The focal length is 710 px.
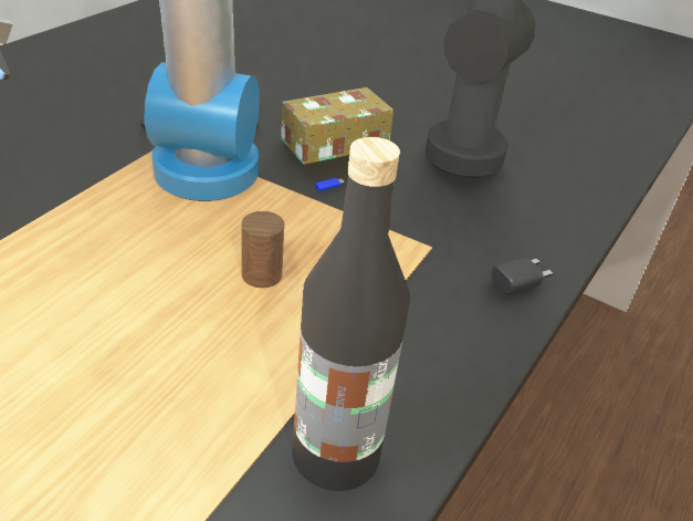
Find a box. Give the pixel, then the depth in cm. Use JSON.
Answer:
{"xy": [333, 123], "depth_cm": 96.5}

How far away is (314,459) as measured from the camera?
1.886 feet

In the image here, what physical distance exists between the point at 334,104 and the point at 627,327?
1191 mm

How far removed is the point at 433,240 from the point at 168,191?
0.34 meters

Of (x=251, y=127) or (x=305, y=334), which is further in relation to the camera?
(x=251, y=127)

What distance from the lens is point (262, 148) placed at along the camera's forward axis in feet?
3.31

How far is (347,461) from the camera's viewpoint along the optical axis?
1.864ft

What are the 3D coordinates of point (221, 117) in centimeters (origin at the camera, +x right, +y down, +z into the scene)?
(-14.7, -16.7, 83.0)

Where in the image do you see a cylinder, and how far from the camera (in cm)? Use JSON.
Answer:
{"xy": [262, 249], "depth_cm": 74.1}

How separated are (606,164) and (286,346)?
0.60 metres

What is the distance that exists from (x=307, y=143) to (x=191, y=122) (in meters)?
0.18

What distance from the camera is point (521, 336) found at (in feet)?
2.48

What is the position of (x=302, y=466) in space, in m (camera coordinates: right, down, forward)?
(-0.037, 0.170, 0.594)

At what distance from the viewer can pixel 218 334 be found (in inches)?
28.12

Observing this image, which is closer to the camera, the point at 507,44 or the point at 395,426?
the point at 395,426

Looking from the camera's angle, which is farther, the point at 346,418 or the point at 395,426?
the point at 395,426

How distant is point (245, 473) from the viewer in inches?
23.48

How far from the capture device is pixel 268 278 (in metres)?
0.77

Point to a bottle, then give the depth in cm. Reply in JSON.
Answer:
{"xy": [352, 331], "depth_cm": 47.7}

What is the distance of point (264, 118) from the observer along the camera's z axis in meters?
1.08
